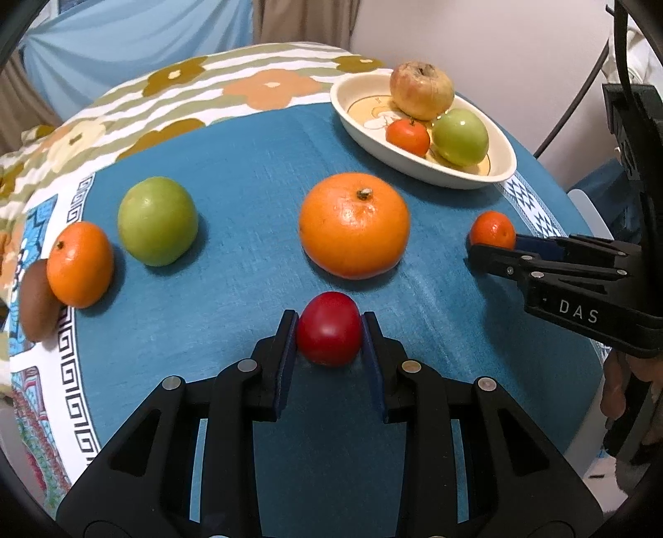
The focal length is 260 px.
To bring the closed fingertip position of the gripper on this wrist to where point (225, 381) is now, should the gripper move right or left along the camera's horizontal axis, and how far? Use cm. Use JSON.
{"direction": "left", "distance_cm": 3.2}

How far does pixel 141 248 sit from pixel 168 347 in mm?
57

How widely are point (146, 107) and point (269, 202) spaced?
79.8 centimetres

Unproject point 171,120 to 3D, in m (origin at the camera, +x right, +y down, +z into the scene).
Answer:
(-0.415, -0.347, 0.505)

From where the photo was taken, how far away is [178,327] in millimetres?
121

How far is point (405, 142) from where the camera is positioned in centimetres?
18.2

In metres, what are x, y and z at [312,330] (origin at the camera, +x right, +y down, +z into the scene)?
(-0.007, 0.031, 0.101)

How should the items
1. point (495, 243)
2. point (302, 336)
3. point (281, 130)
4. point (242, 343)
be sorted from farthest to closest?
1. point (281, 130)
2. point (495, 243)
3. point (242, 343)
4. point (302, 336)

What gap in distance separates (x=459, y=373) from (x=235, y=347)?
5.00 inches

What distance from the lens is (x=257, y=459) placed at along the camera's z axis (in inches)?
3.61

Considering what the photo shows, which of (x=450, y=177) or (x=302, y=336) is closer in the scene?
(x=302, y=336)

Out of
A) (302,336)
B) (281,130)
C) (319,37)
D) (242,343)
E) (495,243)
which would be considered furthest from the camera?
(319,37)

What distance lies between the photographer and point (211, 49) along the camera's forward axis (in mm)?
934

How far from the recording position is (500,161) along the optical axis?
206 millimetres

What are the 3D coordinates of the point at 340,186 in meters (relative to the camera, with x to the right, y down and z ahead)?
(0.005, -0.032, 0.120)

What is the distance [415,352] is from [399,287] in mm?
40

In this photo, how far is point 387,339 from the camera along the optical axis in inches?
3.77

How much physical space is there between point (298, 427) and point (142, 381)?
9.1 centimetres

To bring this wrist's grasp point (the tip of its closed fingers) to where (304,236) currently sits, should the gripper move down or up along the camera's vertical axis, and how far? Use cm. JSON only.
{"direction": "up", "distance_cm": 4.3}

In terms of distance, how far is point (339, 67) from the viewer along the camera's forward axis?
746 mm

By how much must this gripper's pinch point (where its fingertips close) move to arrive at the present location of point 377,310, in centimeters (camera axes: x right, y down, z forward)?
(2.6, -0.2, 0.9)

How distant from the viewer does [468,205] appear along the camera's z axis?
0.631 feet

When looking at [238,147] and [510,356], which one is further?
[238,147]

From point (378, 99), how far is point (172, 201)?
253 millimetres

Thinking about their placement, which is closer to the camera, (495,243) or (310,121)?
(495,243)

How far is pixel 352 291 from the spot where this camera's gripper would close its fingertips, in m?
0.023

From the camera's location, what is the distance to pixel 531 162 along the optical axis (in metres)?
0.248
